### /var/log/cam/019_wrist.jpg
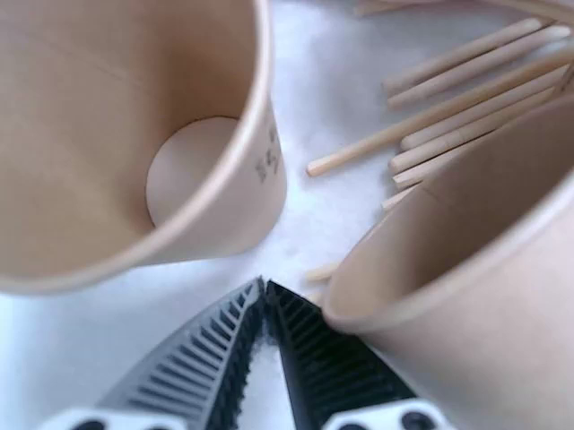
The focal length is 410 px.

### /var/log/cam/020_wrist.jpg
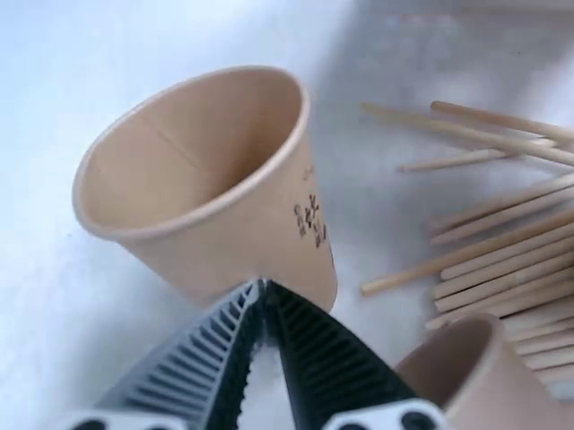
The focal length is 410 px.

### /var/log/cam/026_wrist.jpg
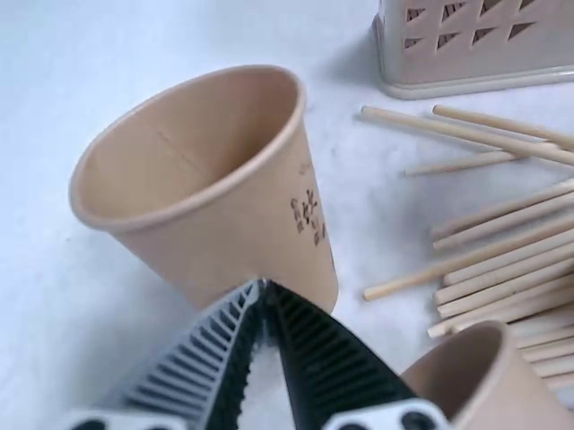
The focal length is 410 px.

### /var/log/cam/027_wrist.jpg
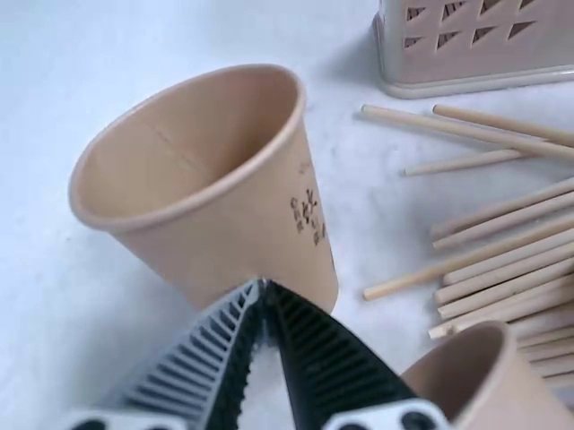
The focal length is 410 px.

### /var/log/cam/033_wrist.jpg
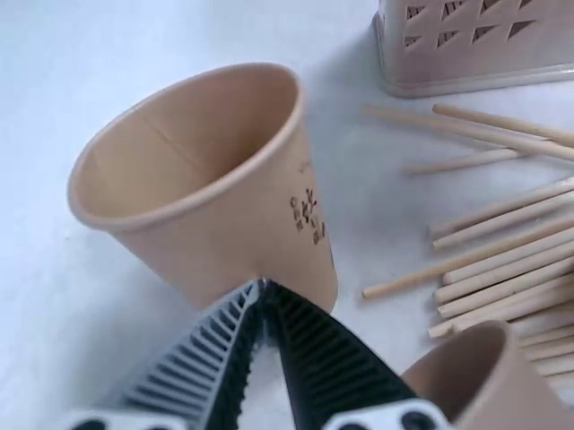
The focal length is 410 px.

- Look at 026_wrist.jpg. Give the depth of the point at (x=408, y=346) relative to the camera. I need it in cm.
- The camera is 15.3 cm from the point at (x=408, y=346).
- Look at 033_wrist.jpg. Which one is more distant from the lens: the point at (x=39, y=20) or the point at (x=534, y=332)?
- Looks like the point at (x=39, y=20).
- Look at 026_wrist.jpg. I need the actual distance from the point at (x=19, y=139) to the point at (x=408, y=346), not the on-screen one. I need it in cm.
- 22.3 cm or so.
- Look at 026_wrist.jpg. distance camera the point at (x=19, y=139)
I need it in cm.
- Approximately 22.5 cm.
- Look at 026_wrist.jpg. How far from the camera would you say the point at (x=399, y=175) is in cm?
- About 17.6 cm from the camera.
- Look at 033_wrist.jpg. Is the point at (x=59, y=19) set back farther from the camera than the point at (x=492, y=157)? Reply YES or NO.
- YES
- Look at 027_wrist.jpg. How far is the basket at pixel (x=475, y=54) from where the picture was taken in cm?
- 17.2 cm.
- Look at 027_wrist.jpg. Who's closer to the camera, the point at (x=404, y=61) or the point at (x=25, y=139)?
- The point at (x=404, y=61).
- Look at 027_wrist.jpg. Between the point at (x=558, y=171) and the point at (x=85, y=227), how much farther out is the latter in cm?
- The point at (x=85, y=227) is farther by 3.1 cm.
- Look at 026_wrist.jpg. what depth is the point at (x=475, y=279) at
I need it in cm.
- About 15.6 cm from the camera.
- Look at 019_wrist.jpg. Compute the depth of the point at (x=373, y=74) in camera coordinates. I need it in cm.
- Roughly 13.5 cm.
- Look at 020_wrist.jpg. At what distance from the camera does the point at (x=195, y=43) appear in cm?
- 22.4 cm, roughly.
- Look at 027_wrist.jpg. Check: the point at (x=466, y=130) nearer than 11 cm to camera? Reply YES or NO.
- NO
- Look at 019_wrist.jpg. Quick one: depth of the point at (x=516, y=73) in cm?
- Approximately 12.9 cm.
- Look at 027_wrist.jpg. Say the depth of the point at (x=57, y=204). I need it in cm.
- I'd say 20.3 cm.
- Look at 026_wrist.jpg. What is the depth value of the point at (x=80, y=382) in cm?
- The depth is 16.8 cm.
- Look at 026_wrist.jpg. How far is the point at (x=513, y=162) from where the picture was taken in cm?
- 16.8 cm, roughly.
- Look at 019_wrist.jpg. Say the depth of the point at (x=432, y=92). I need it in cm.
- 13.1 cm or so.
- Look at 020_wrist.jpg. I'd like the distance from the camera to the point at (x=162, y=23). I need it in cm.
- Its depth is about 23.3 cm.
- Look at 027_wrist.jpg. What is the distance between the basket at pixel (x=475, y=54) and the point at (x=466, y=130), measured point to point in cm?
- Estimated: 3.2 cm.
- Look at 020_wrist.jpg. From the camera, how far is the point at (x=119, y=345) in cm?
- Approximately 17.3 cm.
